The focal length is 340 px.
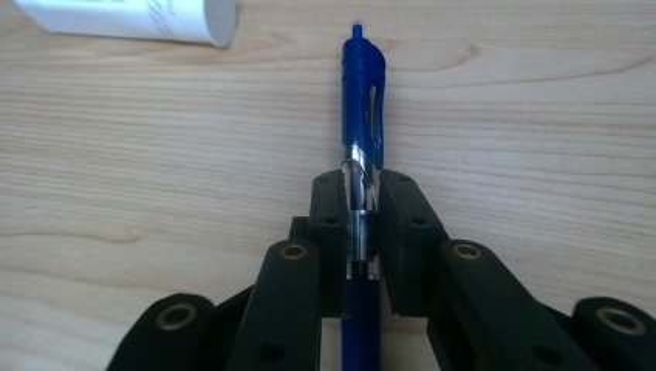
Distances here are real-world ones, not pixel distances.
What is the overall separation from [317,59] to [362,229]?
0.272 ft

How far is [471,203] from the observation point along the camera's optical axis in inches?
4.62

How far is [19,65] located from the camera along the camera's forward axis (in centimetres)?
15.5

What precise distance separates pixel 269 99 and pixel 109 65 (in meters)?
0.078

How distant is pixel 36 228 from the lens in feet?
0.418

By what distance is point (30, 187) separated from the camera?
0.133 m

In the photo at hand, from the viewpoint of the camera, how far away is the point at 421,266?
0.244ft

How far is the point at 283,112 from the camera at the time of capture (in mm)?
135

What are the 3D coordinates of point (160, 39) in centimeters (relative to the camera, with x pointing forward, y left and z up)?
(14.8, 7.4, 6.5)

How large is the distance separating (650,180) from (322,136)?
115mm

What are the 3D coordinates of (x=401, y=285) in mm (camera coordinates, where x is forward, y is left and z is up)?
(75, -17, -23)

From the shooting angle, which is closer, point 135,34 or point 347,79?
point 347,79

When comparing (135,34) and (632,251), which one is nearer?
(632,251)

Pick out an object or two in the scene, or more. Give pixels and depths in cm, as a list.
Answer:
- blue pen (361, 116): 10.3 cm

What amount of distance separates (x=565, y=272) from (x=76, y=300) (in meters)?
0.166

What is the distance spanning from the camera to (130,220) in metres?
0.125

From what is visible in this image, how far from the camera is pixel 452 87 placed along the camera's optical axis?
0.132 metres

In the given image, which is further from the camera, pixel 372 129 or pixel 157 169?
pixel 157 169
